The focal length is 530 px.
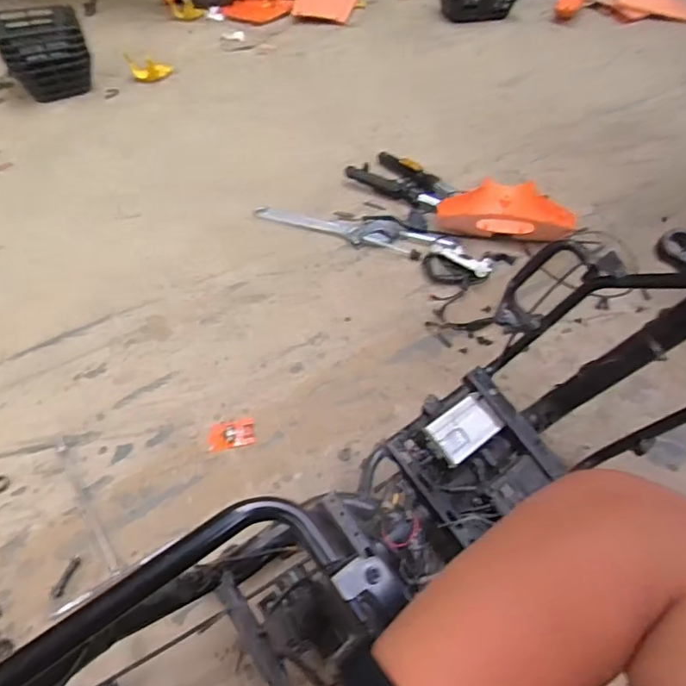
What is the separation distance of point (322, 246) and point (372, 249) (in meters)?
0.116

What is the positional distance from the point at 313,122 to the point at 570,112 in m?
0.876

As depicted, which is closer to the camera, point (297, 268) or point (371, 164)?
point (297, 268)

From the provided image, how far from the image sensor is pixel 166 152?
1544 millimetres

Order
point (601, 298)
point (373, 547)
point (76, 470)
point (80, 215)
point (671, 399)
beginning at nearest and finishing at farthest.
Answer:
point (373, 547), point (76, 470), point (671, 399), point (601, 298), point (80, 215)

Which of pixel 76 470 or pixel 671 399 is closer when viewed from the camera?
pixel 76 470

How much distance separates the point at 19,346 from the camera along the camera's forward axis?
1.061 meters

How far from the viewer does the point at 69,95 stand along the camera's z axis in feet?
5.986

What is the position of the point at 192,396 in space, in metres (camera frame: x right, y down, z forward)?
(-0.275, 0.098, 0.975)

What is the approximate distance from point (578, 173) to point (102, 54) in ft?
6.148

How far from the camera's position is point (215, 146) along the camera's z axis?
5.176 ft

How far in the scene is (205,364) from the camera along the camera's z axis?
102.3cm

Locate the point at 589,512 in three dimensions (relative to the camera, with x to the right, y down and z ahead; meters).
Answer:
(0.119, 0.082, 0.258)

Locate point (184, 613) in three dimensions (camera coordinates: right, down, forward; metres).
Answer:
(-0.213, 0.363, 0.723)

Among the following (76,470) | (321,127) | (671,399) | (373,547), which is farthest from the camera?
(321,127)

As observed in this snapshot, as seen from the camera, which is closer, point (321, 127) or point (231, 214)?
point (231, 214)

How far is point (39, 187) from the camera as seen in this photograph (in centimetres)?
143.1

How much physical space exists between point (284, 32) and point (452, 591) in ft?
8.107

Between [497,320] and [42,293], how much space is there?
97.3 centimetres

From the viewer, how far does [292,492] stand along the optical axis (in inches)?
33.48

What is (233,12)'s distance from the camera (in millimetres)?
2398

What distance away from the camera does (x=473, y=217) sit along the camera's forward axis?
123.2 cm

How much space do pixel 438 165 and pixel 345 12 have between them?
1.332 m
